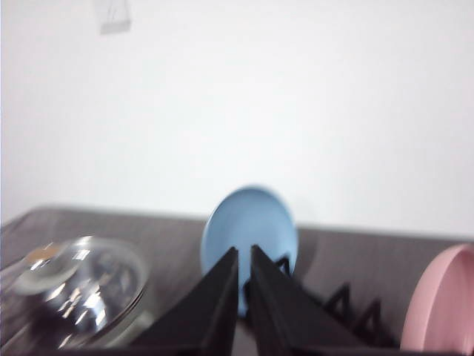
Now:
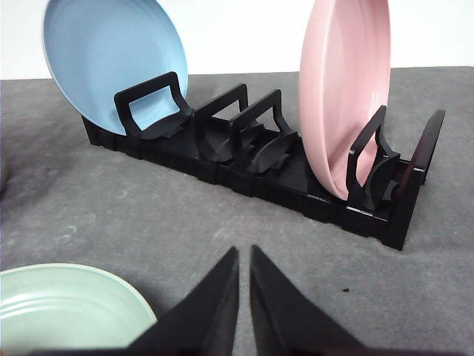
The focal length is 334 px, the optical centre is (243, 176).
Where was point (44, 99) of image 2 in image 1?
[180, 242]
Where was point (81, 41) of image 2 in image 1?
[225, 238]
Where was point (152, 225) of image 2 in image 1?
out of view
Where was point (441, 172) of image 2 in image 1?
out of view
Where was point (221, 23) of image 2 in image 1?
[324, 190]
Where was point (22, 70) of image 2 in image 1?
[164, 206]
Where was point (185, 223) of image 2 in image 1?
out of view
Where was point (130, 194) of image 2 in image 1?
out of view
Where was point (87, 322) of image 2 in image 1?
out of view
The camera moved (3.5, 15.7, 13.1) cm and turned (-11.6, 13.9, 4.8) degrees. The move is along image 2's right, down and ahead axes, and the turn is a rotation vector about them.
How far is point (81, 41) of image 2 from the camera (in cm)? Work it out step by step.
Same point in image 1: (225, 238)
Lens distortion: small
Without the rotation = (225, 238) rotated by (11.6, -13.9, -4.8) degrees = (145, 175)
Disparity in y = 175 - 41 = 134 px
Pixels from centre = 175 - 176 = -1 px
Depth = (focal length * move down - pixels from centre * move ahead) / disparity = (334 * 15.7 - (-1) * 13.1) / 134 = (5243.8 - (-13.1)) / 134 = 5256.9 / 134 = 39.2 cm
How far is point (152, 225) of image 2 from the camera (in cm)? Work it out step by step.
Same point in image 1: out of view, so can't triangulate
Depth ≈ 31.4 cm
